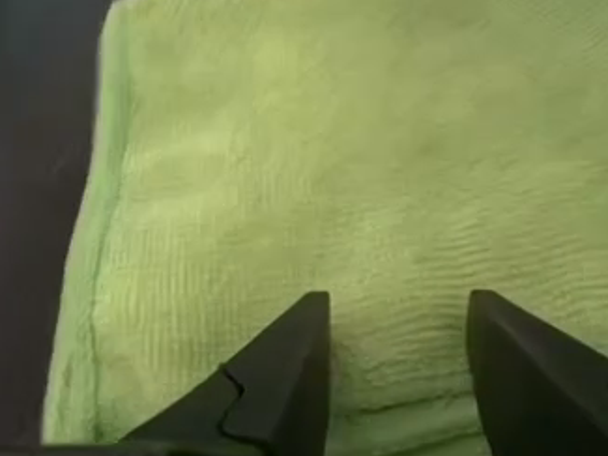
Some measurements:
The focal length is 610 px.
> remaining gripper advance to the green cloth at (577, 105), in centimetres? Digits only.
5.6
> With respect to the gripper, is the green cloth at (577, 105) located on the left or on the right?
right
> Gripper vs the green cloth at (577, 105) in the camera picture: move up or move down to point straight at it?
up
